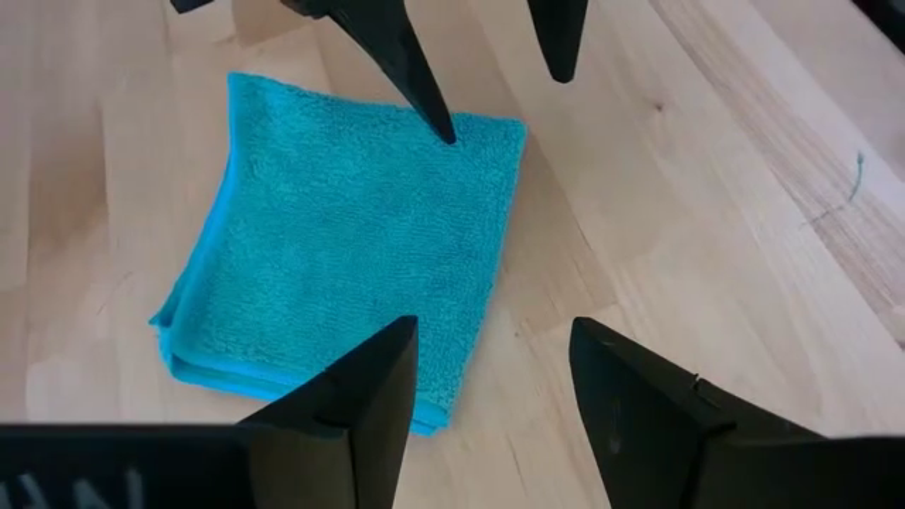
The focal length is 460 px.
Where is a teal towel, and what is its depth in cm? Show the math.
Pixel: (349, 241)
Edges: (206, 220), (492, 282)
Size in pixels = sqrt((492 - 206)^2 + (282 - 220)^2) = 293 px
Real size: about 14.5 cm
Depth = focal length * real size / size in pixels = 460 * 14.5 / 293 = 22.8 cm
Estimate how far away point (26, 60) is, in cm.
30.9
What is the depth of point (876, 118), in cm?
21.9
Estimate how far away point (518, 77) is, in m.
0.253
